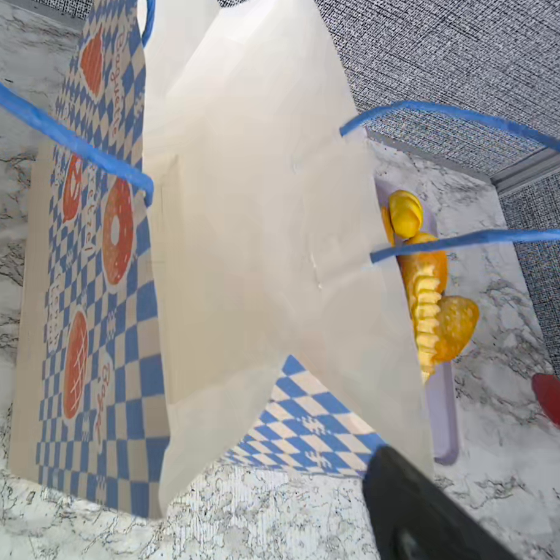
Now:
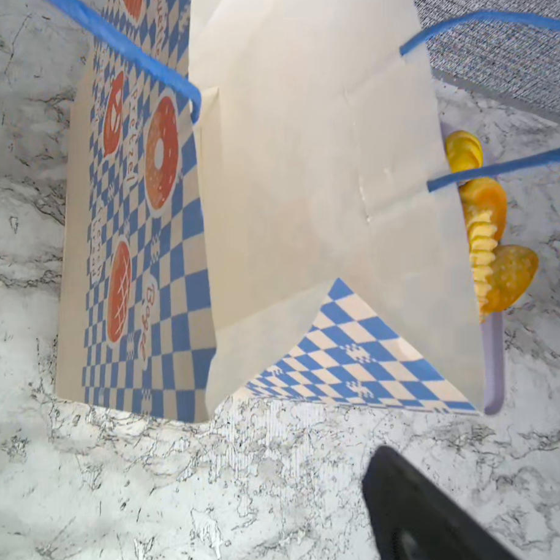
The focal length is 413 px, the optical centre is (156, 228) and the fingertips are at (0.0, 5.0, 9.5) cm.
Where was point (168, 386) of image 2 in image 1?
[123, 476]
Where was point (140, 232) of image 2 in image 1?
[97, 305]
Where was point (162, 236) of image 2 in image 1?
[118, 314]
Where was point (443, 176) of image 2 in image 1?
[384, 248]
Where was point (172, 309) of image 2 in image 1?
[126, 392]
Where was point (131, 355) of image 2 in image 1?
[86, 436]
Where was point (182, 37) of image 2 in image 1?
[137, 121]
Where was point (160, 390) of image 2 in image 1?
[115, 479]
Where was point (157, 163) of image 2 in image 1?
[113, 238]
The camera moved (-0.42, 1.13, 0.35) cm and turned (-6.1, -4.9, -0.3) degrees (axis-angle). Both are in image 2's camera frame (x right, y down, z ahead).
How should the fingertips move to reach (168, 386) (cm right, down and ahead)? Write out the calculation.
In image 1: (123, 476)
Lens distortion: small, but non-square pixels can throw off triangulation
Depth ~ 13.9 cm
Right of the camera ~ 0.4 cm
Down from the camera ~ 5.0 cm
Offset = (right, down, depth) - fingertips = (0.4, 5.0, 13.9) - (0.0, 5.0, 9.5) = (0.4, 0.0, 4.4) cm
Between the fingers? no
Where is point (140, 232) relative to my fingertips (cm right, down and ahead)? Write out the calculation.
In image 1: (97, 305)
Lens distortion: small, but non-square pixels can throw off triangulation
Depth ~ 18.3 cm
Right of the camera = (x - centre x) * depth / focal length = (140 - 156) * 18.3 / 413 = -0.7 cm
Down from the camera = (y - centre y) * depth / focal length = (232 - 228) * 18.3 / 413 = 0.2 cm
Offset = (right, down, depth) - fingertips = (-0.7, 0.2, 18.3) - (0.0, 5.0, 9.5) = (-0.7, -4.8, 8.8) cm
Between the fingers? no
